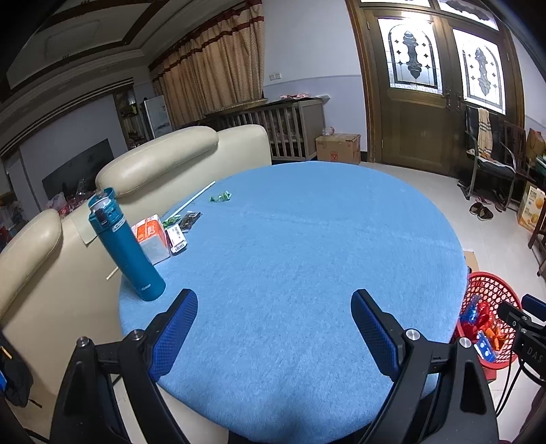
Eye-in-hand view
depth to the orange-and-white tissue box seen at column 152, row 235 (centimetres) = 41.0
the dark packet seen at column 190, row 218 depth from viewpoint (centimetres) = 57.8
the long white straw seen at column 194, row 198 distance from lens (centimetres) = 71.8
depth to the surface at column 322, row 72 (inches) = 76.9
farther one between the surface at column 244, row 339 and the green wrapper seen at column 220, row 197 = green wrapper seen at column 220, row 197
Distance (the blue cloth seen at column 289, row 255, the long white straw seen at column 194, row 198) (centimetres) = 48.3
